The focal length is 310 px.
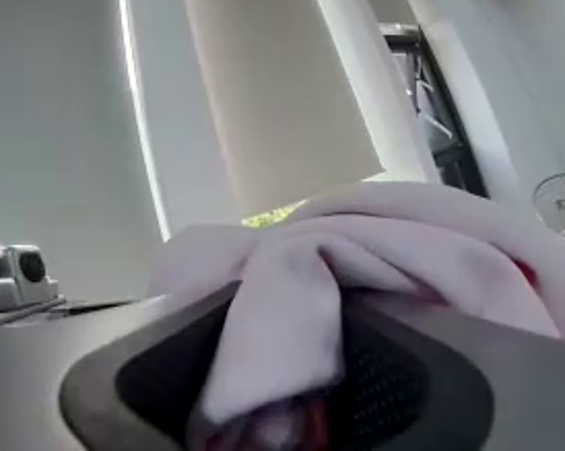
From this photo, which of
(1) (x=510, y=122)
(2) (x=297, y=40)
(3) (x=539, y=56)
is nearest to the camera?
(2) (x=297, y=40)

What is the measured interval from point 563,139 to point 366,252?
3.27 meters

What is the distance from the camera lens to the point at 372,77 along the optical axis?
4.237 ft

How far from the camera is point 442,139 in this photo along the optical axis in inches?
75.21

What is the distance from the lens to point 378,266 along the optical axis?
0.308ft

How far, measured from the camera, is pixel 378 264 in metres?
0.09

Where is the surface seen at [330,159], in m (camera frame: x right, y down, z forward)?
(0.206, -0.274, 1.294)

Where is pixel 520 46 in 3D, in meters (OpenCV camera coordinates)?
(2.154, -1.445, 2.038)

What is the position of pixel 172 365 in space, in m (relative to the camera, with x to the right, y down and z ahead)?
(-0.028, 0.038, 0.081)

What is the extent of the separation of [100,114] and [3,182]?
1.260ft

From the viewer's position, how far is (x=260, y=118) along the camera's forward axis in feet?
3.82

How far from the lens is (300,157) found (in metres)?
1.23

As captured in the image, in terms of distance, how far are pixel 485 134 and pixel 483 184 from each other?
1.075 feet

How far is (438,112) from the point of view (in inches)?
73.66

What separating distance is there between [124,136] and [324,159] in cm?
78.4

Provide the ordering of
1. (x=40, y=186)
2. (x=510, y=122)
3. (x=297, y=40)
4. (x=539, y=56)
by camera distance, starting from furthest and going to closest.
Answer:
(x=539, y=56), (x=510, y=122), (x=297, y=40), (x=40, y=186)

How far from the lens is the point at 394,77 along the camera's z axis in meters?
1.24

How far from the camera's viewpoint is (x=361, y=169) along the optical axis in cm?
136.4

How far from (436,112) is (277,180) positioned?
4.582ft

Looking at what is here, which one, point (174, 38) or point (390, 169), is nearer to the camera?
point (174, 38)

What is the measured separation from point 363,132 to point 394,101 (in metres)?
0.21

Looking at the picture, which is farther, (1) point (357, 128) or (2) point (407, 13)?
(2) point (407, 13)

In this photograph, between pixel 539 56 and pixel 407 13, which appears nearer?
pixel 407 13
